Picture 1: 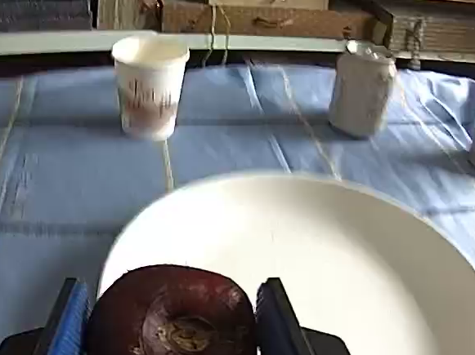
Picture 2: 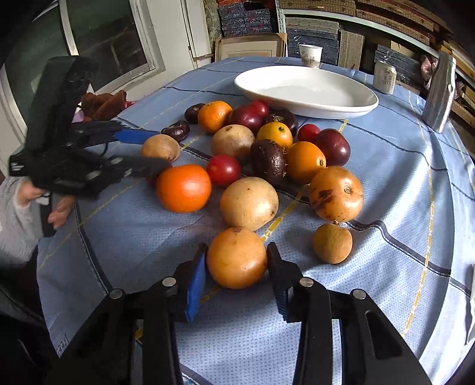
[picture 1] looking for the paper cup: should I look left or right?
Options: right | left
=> left
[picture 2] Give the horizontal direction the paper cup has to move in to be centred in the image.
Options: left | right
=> left
